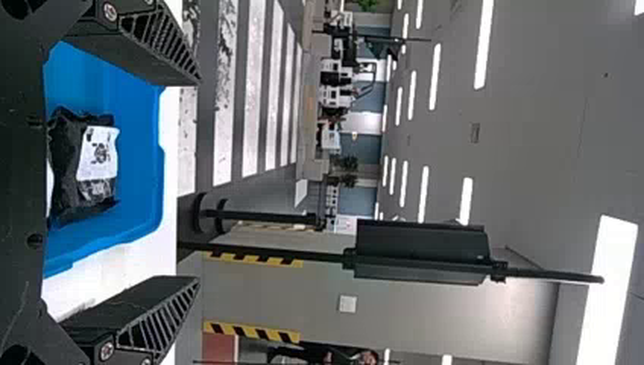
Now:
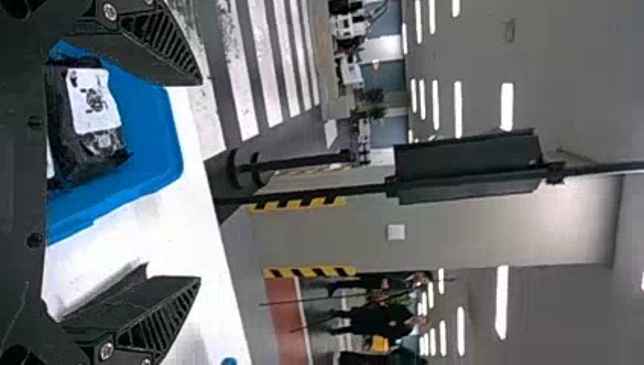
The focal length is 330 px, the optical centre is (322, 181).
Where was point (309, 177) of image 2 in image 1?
[271, 233]
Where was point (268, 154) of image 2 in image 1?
[235, 203]
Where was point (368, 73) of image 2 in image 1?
[346, 142]
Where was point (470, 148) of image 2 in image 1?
[426, 234]
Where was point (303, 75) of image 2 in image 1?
[284, 133]
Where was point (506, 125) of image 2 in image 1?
[463, 217]
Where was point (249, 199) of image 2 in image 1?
[207, 247]
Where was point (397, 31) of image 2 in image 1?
[379, 110]
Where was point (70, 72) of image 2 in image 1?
[89, 129]
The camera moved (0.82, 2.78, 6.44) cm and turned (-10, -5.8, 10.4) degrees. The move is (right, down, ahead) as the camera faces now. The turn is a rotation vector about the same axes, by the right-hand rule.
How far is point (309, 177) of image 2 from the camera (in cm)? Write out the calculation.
Same point in image 1: (271, 233)
Lens distortion: small
With the camera's turn undone = (271, 233) rotated by (10, 5.8, -10.4) degrees = (310, 180)
Parallax in y = 180 - 177 = 3 px, too small to triangulate
Depth by eye ~ 312.1 cm
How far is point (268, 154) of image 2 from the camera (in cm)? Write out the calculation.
Same point in image 1: (235, 203)
Lens distortion: small
With the camera's turn undone = (235, 203) rotated by (10, 5.8, -10.4) degrees = (270, 158)
Parallax in y = 158 - 154 = 4 px, too small to triangulate
Depth by eye ~ 333.8 cm
